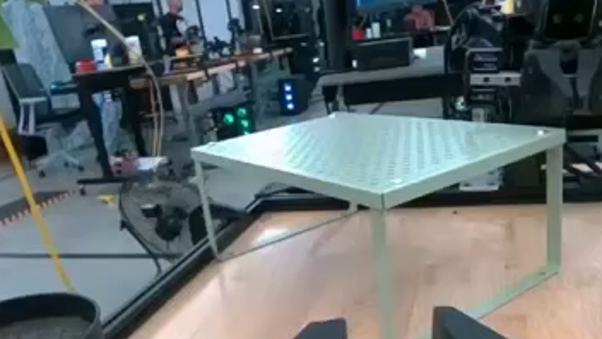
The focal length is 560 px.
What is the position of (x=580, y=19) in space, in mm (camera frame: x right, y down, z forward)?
(262, -139, 519)

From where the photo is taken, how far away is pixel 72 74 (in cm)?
366.2

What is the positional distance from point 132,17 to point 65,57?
498mm

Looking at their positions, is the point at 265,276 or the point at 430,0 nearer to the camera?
the point at 265,276

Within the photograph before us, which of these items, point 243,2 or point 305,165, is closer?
point 305,165

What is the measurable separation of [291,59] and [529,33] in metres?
4.01

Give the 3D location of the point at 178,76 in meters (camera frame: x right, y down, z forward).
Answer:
(-0.780, -0.588, 3.694)

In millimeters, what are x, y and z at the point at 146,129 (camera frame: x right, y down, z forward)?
(-1135, -284, 4210)

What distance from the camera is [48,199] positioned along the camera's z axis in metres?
4.22

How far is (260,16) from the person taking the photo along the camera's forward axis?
4498 mm

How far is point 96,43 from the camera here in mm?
3764

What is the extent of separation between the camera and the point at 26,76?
413.3 cm

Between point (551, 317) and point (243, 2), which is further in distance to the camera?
point (243, 2)

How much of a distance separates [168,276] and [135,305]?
0.06 metres

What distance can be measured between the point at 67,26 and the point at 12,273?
1.64 m

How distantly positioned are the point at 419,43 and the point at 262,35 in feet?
11.16

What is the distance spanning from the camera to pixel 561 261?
523mm

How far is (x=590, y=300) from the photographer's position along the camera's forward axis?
0.44 meters

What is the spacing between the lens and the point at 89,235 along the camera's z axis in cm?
332.3

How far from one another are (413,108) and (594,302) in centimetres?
72.7

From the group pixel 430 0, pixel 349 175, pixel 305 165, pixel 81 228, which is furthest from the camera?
pixel 81 228

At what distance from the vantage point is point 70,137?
4.45 m

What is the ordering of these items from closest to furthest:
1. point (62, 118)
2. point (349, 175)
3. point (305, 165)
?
point (349, 175) → point (305, 165) → point (62, 118)
